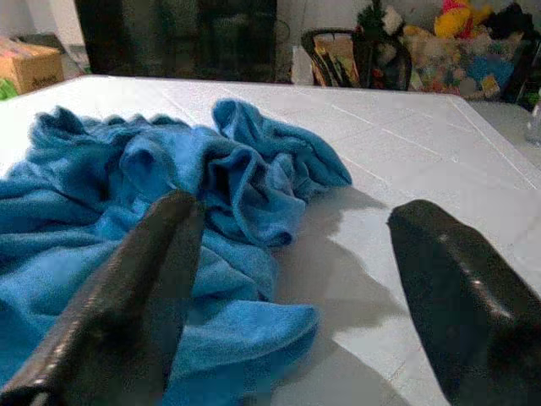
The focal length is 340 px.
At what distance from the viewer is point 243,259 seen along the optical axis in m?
0.176

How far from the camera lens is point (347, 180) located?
0.310 metres

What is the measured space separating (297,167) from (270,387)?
0.176 m

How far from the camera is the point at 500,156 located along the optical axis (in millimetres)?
418

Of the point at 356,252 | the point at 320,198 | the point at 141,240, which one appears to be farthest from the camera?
the point at 320,198

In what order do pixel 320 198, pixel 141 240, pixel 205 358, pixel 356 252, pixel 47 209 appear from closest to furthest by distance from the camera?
pixel 141 240
pixel 205 358
pixel 47 209
pixel 356 252
pixel 320 198

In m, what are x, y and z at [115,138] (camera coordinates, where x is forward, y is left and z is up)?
(0.198, 0.089, 0.035)

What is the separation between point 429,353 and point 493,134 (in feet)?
1.667

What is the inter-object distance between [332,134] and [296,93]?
0.700 feet

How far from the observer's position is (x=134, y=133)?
0.675ft

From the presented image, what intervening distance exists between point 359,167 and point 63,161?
0.943 ft

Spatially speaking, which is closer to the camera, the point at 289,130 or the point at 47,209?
the point at 47,209

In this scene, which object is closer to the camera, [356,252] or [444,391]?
[444,391]

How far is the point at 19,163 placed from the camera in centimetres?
21.0

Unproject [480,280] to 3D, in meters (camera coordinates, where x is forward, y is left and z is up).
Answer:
(0.064, -0.039, -0.015)

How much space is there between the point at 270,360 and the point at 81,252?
94mm

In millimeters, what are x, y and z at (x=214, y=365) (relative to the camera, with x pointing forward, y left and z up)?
(128, 21, -62)

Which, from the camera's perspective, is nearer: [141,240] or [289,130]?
[141,240]

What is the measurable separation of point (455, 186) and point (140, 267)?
35.5 centimetres

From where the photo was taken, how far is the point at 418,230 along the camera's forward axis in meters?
0.085

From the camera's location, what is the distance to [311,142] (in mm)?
295

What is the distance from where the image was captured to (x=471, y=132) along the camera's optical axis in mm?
489

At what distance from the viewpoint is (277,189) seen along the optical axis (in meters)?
0.217
